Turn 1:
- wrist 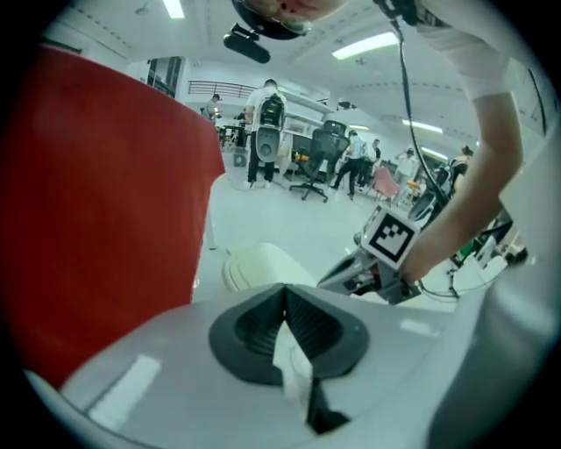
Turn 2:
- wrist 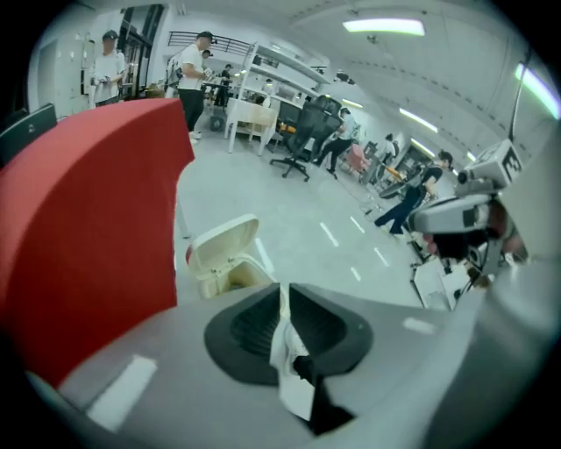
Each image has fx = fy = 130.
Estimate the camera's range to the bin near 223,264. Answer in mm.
389 millimeters.
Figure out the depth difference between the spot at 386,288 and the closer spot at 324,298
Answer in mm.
998 millimeters.
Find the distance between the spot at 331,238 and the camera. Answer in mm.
1287 millimeters.
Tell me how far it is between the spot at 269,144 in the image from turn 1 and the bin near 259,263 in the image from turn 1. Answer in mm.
1530 millimeters.
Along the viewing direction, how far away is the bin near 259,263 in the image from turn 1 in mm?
387 millimeters.
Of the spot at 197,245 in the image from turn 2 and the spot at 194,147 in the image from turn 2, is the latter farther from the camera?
Yes.
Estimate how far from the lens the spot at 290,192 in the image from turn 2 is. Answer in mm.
1603 millimeters.
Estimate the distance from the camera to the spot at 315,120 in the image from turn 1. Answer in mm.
2684 millimeters.
